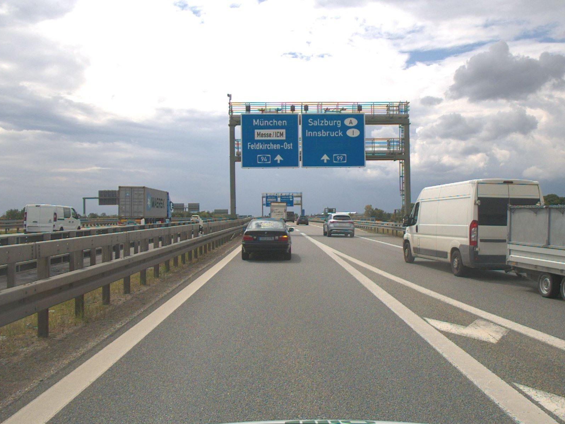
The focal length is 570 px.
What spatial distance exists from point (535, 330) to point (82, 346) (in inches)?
230

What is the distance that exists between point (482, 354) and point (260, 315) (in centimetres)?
349

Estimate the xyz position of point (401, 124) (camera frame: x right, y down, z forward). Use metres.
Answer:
(10.08, -7.07, 47.91)

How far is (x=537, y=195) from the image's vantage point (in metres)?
13.7

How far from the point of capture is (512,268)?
13461 mm

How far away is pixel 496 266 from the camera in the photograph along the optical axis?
13.4 m

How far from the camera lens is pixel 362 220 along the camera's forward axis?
199 ft

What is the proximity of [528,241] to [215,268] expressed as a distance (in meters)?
8.26

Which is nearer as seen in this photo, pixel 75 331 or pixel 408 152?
pixel 75 331

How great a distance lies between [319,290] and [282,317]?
119 inches

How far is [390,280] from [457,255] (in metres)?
2.60

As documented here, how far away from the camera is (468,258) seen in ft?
47.2

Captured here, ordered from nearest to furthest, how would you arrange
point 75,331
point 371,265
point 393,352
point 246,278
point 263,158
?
1. point 393,352
2. point 75,331
3. point 246,278
4. point 371,265
5. point 263,158

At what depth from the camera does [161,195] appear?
62.8 meters

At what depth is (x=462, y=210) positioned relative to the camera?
1473 cm

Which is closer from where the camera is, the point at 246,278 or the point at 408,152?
the point at 246,278

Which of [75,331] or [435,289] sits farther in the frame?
[435,289]

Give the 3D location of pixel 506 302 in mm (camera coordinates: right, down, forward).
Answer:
(4041, 1551, 10192)

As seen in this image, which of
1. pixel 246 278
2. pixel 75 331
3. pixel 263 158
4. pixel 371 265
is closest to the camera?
pixel 75 331

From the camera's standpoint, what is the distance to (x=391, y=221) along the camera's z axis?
46.3 m

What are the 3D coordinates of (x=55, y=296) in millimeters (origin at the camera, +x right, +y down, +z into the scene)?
(-2651, 939, 6752)

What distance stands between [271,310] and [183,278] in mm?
5284

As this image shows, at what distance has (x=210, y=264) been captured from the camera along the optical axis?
57.8 feet
